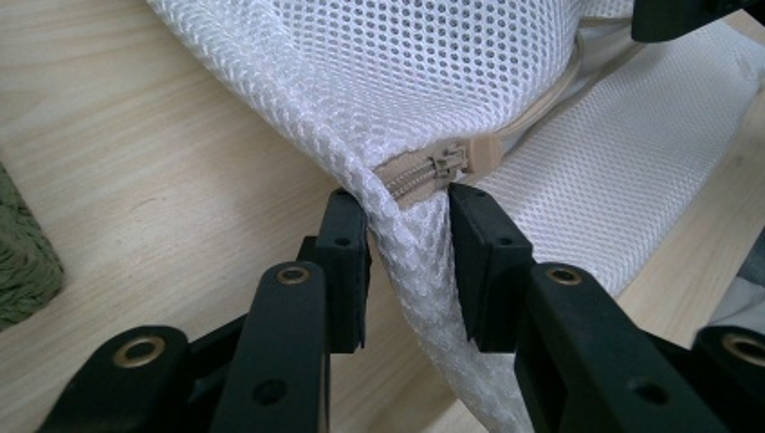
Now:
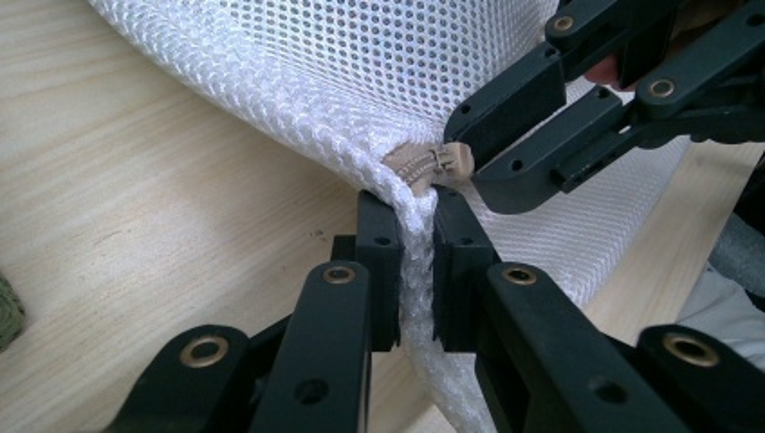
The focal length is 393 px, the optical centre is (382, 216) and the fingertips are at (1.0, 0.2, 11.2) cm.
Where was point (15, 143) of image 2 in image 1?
[56, 107]
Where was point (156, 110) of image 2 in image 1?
[192, 82]
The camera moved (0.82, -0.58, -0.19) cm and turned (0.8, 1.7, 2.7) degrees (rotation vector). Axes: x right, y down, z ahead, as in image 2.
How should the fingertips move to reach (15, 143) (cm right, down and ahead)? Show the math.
Match in image 1: (56, 107)
Lens distortion: small
With the camera's turn undone = (56, 107) rotated by (-0.8, -1.7, -2.7) degrees = (32, 126)
Disparity in x = 32 - 15 = 17 px
Pixels from centre = 32 - 382 = -350 px
Depth = (focal length * move right - pixels from centre * move ahead) / disparity = (393 * 0.82 - (-350) * (-0.19)) / 17 = (322.26 - 66.5) / 17 = 255.76 / 17 = 15.0 cm
Right of the camera: about -14.2 cm
Down from the camera: about -2.9 cm
From the fingertips = (right, down, depth) - fingertips = (-14.2, -2.9, 15.0) - (1.0, 0.2, 11.2) = (-15.2, -3.1, 3.8) cm
Would closing now pinch that exact spot? no
